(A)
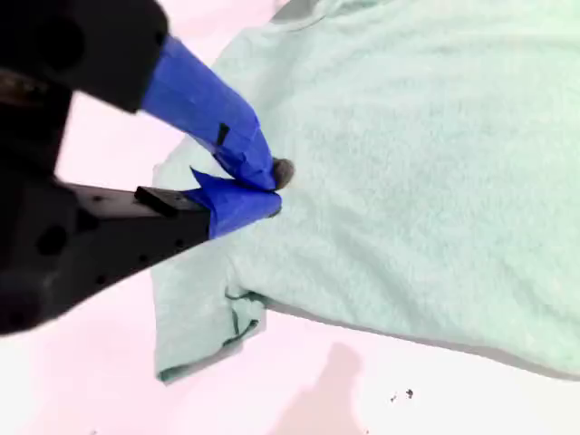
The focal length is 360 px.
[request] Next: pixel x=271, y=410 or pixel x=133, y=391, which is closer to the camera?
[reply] pixel x=271, y=410
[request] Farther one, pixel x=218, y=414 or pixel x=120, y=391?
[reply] pixel x=120, y=391
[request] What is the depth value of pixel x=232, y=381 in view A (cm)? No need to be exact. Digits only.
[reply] 17
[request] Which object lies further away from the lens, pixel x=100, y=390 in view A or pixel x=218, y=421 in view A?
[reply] pixel x=100, y=390 in view A
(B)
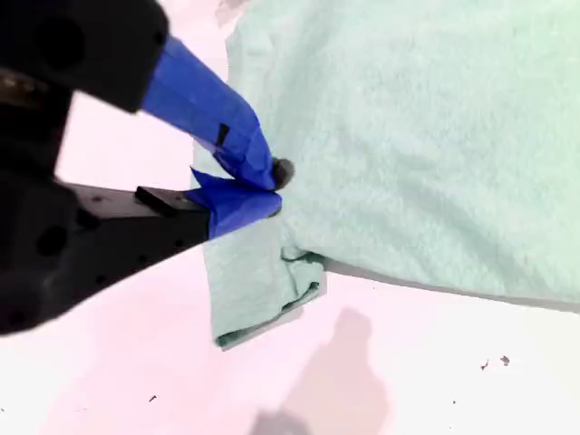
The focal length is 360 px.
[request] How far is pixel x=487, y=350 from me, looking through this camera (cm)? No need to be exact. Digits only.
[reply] 12
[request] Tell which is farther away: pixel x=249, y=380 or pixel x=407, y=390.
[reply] pixel x=249, y=380
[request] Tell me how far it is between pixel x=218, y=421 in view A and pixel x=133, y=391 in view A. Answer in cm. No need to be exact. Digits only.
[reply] 6
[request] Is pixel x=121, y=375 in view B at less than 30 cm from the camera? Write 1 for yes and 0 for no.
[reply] 1
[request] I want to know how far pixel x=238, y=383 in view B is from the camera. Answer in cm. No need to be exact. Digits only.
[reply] 16
